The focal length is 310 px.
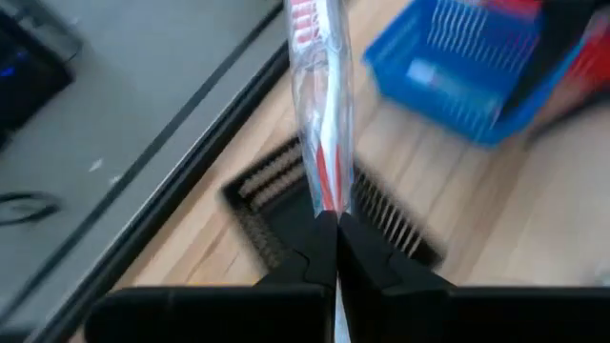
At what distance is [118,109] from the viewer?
175.7 centimetres

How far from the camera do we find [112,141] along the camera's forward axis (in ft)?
5.428

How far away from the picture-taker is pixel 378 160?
0.303m

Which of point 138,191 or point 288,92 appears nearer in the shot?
point 288,92

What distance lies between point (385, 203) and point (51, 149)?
2134 millimetres

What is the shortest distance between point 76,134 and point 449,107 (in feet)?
6.778

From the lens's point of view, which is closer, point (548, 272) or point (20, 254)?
point (548, 272)

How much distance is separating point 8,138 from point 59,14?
45.25 inches

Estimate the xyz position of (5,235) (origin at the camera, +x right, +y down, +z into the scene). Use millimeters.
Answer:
(-1515, 307, 1532)

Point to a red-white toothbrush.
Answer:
(319,114)

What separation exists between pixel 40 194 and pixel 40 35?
116.4 centimetres

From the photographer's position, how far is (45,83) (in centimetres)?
188.9

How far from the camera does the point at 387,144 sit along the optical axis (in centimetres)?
30.8

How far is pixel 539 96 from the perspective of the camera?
23.2 cm

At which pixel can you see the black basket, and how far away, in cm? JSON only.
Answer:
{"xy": [262, 194], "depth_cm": 29.3}

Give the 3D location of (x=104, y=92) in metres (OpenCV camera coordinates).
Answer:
(-1.231, -0.494, 1.851)

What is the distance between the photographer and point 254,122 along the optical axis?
356 millimetres

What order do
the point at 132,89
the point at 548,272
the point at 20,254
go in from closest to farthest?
the point at 548,272 → the point at 20,254 → the point at 132,89

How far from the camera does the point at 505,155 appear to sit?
0.911ft
